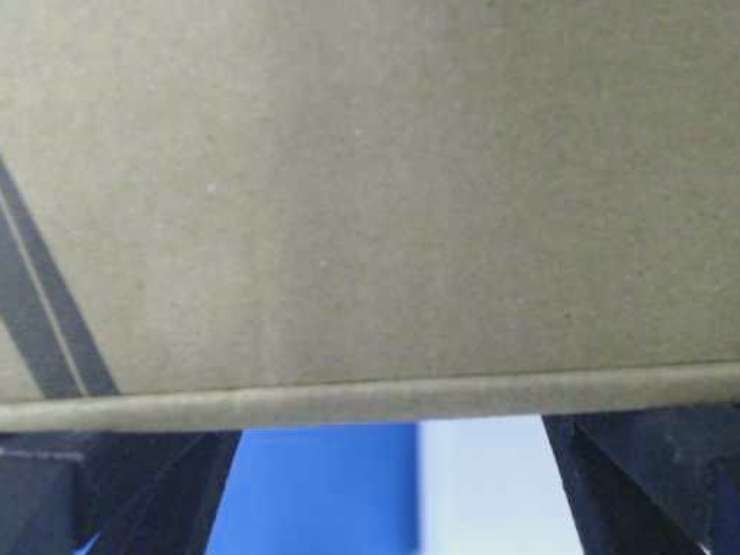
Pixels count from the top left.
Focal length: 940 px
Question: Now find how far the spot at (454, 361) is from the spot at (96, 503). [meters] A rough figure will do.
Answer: 0.04

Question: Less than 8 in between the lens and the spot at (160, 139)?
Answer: yes

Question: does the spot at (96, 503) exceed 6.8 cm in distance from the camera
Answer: yes

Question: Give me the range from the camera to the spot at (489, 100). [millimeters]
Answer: 88

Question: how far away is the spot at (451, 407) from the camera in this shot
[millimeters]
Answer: 102

